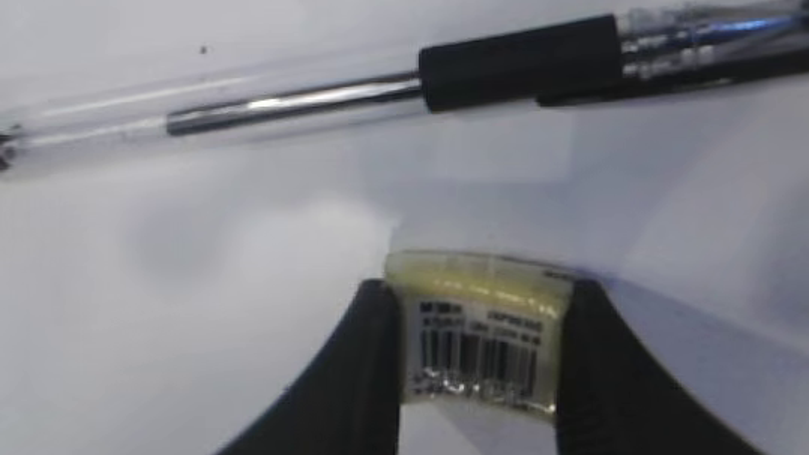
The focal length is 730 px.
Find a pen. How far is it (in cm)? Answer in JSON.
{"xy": [451, 74], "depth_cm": 10.5}
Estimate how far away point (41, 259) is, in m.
0.130
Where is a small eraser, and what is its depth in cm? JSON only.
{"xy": [481, 347], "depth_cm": 11.1}
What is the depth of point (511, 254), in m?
0.120
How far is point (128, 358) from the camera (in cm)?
13.3
